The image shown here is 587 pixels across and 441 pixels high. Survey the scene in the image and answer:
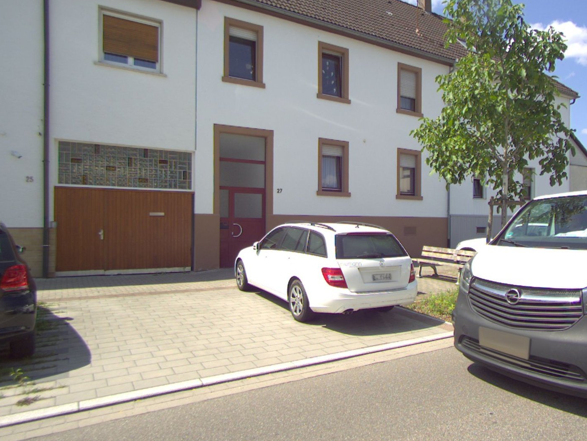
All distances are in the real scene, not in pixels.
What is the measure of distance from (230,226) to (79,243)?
151 inches

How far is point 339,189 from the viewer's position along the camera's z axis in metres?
13.8

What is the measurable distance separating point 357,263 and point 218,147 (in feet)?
24.9

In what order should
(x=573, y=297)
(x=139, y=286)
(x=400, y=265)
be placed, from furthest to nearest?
(x=139, y=286), (x=400, y=265), (x=573, y=297)

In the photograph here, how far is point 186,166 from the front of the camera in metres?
11.9

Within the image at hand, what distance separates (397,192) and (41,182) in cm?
1081

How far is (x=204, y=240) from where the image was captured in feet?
38.8

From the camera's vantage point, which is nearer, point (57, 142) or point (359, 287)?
point (359, 287)

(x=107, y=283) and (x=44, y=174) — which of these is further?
(x=44, y=174)

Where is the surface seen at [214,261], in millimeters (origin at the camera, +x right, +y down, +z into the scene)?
(-2217, 1124, 11984)

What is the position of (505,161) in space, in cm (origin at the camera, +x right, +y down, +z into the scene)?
(435, -116, 809)

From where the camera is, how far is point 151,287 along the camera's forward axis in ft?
28.1

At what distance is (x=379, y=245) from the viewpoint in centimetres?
583

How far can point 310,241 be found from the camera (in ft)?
19.1

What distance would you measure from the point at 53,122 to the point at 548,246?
10648 millimetres

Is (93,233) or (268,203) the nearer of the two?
(93,233)

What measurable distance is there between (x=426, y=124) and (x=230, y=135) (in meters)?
6.32

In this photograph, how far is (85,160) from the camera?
10648mm

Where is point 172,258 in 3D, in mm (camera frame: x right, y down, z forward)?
(-3289, 1003, 11600)

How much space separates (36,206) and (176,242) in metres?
3.27

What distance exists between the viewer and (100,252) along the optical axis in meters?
10.8

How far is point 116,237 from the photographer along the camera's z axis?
1098 cm

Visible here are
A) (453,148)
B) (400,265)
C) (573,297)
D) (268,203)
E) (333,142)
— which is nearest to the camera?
(573,297)
